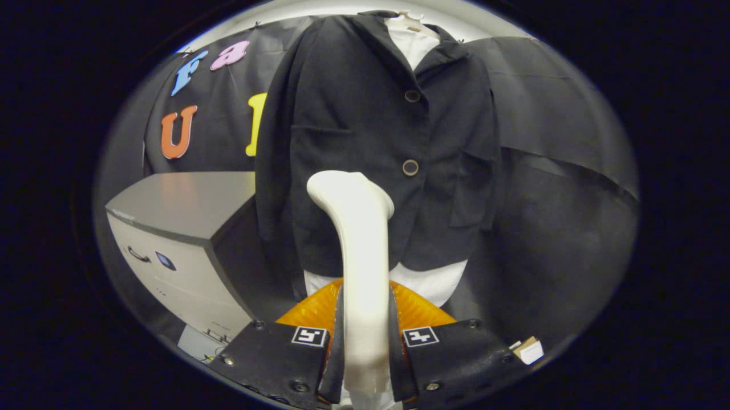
Input: Which lies at a shorter distance from the camera: the spot at column 425, row 323 or the spot at column 257, row 275? Reply in plain English.
Output: Looks like the spot at column 425, row 323.
Input: Find the distance between the spot at column 421, row 99 and the dark jacket @ column 365, row 142. Reply in plain English.
Output: Best guess: 0.114 m.
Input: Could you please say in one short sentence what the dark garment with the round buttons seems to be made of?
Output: It seems to be made of woven fabric.
Input: How far does the camera sit from the spot at column 354, row 81? Reply in plain English.
Output: Maybe 0.189 m.
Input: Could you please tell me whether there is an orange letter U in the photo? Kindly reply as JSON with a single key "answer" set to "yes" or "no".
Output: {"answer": "yes"}
Input: Tell me how far it is between the spot at column 267, row 195 and the spot at column 354, row 81. Reply in plain English.
Output: Best guess: 0.231 m.
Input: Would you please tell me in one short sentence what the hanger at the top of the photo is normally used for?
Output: It is normally used for hanging up clothes.
